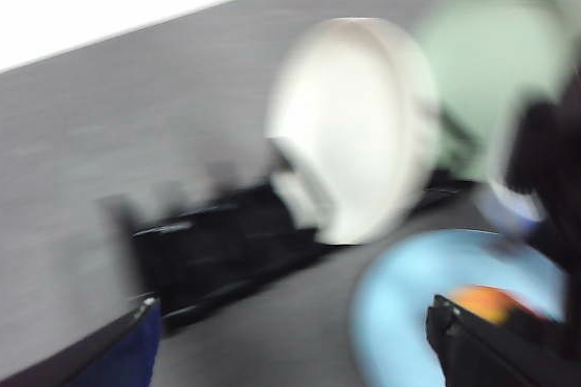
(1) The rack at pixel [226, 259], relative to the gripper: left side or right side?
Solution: Left.
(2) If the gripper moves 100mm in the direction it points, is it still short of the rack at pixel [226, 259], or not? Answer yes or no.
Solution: Yes.
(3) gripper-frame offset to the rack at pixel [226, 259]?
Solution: Left 68mm; down 132mm; forward 309mm.
